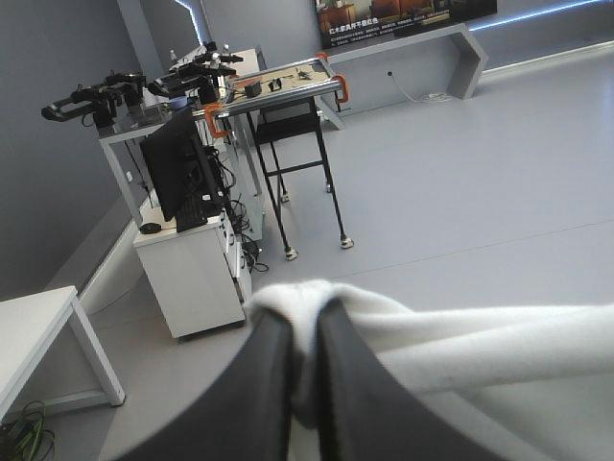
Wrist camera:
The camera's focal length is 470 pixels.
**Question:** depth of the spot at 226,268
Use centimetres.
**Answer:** About 240.2 cm.

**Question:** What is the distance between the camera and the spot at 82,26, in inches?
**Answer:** About 182.1 in.

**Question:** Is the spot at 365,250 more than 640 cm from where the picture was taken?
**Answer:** No.

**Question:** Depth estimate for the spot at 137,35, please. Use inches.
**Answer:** About 227.6 in.

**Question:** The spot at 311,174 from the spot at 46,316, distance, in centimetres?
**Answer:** About 302.6 cm.

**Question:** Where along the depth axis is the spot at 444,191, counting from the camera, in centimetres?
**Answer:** About 346.1 cm.

